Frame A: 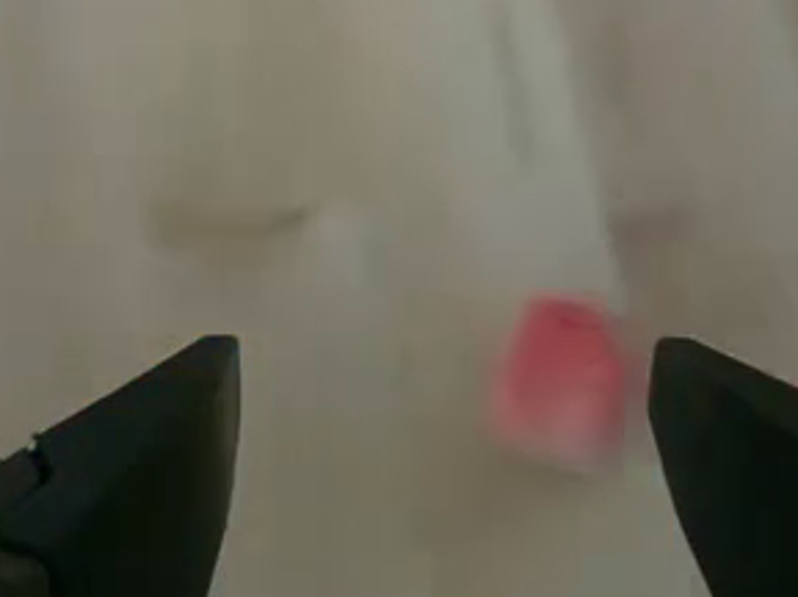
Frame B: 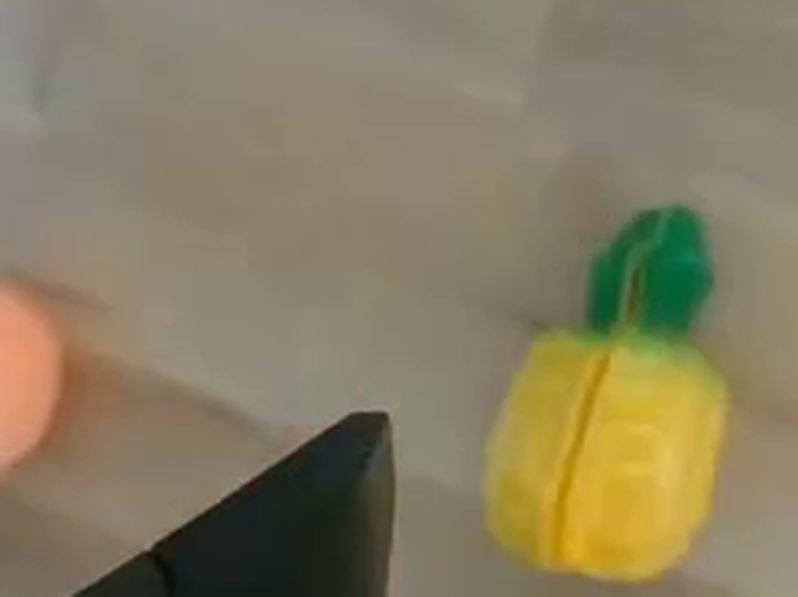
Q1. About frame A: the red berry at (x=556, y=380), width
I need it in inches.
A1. 1.3

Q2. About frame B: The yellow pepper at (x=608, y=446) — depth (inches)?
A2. 8.1

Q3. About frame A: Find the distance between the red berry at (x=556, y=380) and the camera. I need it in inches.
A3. 8.6

